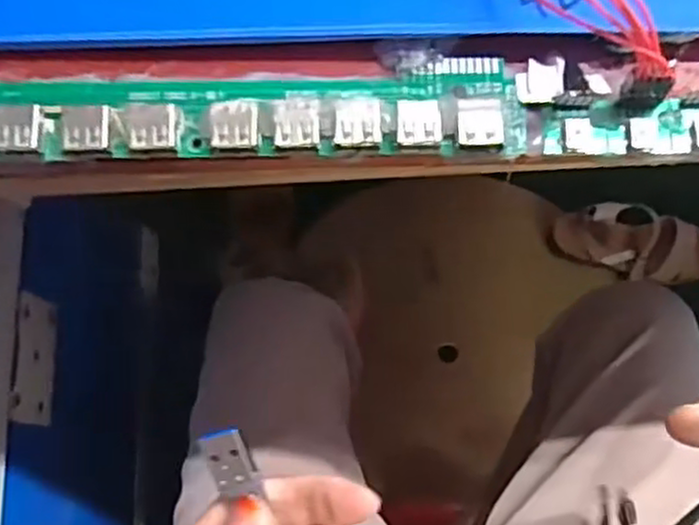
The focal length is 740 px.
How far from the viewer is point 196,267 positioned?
0.910 m

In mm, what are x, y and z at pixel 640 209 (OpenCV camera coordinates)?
(370, -67, 899)

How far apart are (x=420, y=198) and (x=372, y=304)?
14.8 cm

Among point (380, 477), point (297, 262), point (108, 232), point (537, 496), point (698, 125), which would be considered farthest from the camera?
point (297, 262)

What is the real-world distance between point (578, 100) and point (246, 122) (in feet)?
0.330

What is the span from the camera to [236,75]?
0.240m

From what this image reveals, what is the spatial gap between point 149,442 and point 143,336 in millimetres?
103

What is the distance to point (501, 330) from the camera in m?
0.936

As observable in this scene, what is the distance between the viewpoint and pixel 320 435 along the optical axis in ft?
1.702

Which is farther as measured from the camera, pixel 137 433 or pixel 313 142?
pixel 137 433

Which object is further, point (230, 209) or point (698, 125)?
point (230, 209)

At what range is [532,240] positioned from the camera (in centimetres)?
93.9

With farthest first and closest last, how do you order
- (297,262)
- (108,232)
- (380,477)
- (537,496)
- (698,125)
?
(297,262) > (380,477) > (108,232) > (537,496) > (698,125)

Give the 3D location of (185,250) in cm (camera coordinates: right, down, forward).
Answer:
(-18.6, -1.1, 89.5)

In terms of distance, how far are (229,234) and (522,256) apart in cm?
37.0

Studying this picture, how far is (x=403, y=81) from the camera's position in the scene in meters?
0.230

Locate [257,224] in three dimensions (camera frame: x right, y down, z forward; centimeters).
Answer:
(-11.0, -4.5, 94.8)

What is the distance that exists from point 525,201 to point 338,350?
0.460 meters

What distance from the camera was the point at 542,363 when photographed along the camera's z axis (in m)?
0.606

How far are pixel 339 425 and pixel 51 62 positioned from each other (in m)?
0.349

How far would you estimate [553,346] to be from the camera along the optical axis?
0.599 meters

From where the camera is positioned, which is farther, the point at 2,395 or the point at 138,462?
the point at 138,462

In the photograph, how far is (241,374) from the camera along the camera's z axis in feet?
1.767
